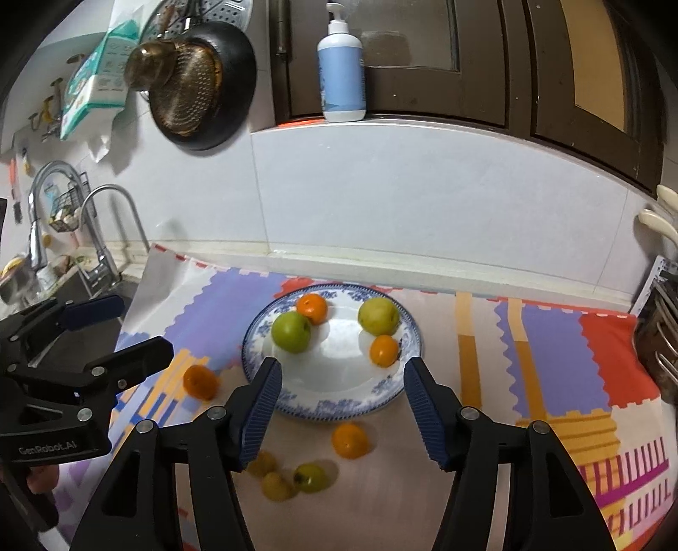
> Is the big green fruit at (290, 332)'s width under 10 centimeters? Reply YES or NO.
YES
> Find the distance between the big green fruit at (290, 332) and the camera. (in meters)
I'd estimate 0.282 meters.
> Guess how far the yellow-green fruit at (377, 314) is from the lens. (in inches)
Estimated at 11.7 inches.
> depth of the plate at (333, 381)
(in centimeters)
Around 26.9 centimeters.
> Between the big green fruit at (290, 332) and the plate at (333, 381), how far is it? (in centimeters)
7.1 centimeters or so.
